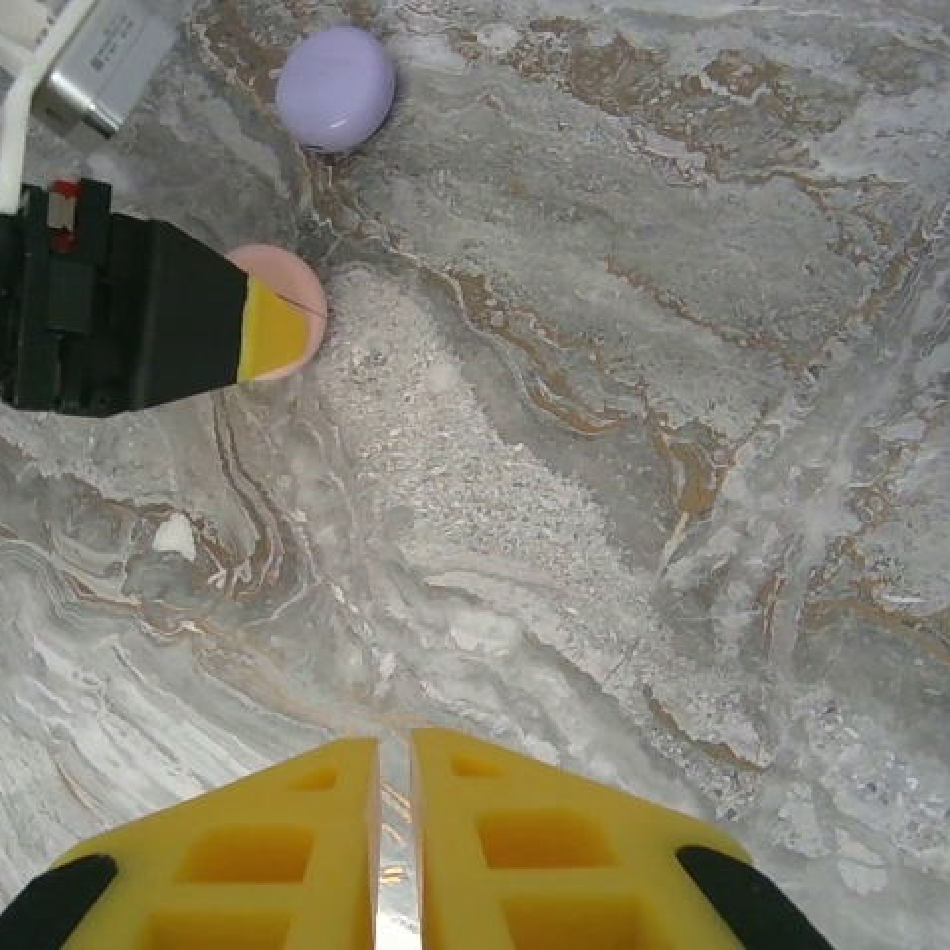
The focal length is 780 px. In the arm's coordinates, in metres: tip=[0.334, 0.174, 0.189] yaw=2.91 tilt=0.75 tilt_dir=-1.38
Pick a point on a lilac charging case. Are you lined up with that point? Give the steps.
Lilac charging case: at (337, 90)
Where the gripper would land if lowered vertically: (584, 688)
Error right in the picture ≈ -0.076 m
Error up in the picture ≈ 0.227 m
Picture right, in the arm's axes = (cos(yaw), sin(yaw)) = (cos(2.91), sin(2.91)) = (-0.973, 0.230)
Picture up, in the arm's axes = (-sin(yaw), cos(yaw)) = (-0.230, -0.973)
Move = error right × picture right + error up × picture up = -0.076 × (-0.973, 0.230) + 0.227 × (-0.230, -0.973) = (0.022, -0.238) m
New position = tip + move = (0.334, 0.174) + (0.022, -0.238) = (0.356, -0.064) m
Length of the move = √(0.022² + (-0.238)²) = 0.239 m
Lined up (within 0.02 m)? 0.239 ≥ 0.02, so no
